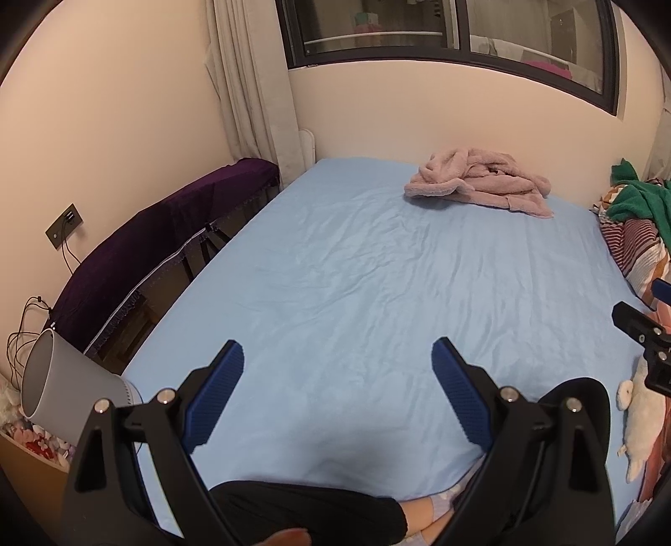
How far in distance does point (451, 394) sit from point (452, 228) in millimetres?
726

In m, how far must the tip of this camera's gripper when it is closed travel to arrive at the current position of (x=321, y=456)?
0.369

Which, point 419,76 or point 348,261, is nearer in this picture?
point 348,261

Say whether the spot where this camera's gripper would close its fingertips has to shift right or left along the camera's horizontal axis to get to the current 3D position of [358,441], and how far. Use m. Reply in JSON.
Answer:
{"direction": "right", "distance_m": 0.037}

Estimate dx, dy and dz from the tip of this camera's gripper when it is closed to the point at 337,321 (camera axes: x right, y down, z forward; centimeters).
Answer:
(0.0, 6.9, 42.8)

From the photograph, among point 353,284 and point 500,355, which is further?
point 353,284

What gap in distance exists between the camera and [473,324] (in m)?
0.498

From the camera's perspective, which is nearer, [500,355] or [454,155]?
[500,355]

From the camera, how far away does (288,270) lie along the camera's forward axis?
2.248ft

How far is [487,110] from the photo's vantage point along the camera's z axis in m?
0.748

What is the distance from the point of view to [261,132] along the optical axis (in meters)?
1.077

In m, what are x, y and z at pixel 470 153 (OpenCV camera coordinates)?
(0.487, -0.437, 0.781)

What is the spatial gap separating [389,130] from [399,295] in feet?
2.699

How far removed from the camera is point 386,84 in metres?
0.865

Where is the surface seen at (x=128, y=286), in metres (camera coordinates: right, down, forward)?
(-0.704, 0.044, 0.657)

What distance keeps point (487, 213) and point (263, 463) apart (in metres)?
0.932

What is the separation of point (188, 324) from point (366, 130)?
1.063m

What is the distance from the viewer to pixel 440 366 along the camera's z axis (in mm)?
103

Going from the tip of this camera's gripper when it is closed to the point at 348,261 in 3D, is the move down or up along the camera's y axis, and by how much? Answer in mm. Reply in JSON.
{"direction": "up", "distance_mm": 65}

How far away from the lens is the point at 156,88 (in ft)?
2.309

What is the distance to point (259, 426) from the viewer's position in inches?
16.19

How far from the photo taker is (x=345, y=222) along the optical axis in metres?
0.800

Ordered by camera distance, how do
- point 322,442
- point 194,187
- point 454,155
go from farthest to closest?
1. point 194,187
2. point 454,155
3. point 322,442

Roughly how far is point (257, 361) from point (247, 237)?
463 mm

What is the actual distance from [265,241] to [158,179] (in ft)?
2.210

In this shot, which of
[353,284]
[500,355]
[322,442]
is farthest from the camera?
[353,284]

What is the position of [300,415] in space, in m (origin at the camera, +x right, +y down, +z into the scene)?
(-0.068, 0.263, 0.423)
